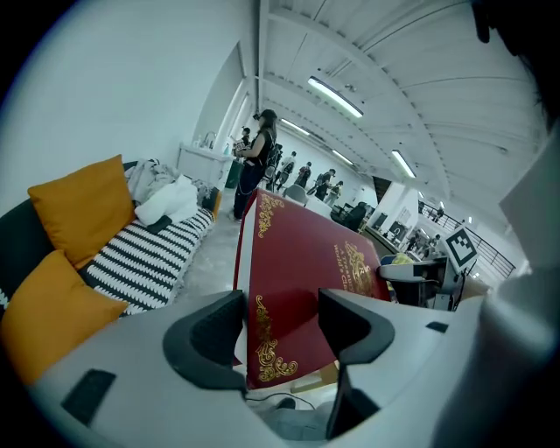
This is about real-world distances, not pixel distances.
How distant is point (281, 255) from point (353, 177)?
6617 mm
In the actual world, point (208, 203) is how far from point (209, 242)?
434 mm
Find the distance between point (223, 285) and the camera.
938 mm
